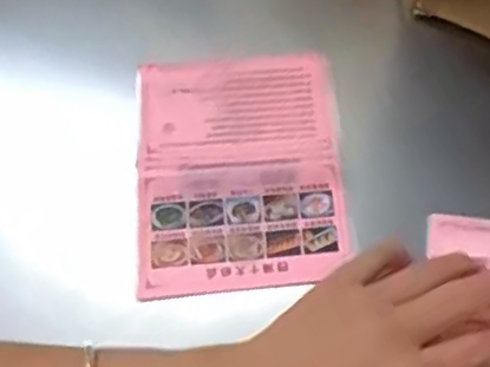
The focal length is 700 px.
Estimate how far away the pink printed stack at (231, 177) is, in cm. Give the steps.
Opposite edges: (249, 57), (247, 290)
Actual size ≈ 13.9 cm
Size in the image = √((249 - 247)² + (290 - 57)²) = 233 px
Depth = focal length · actual size / size in the image = 700 · 13.9 / 233 = 41.8 cm
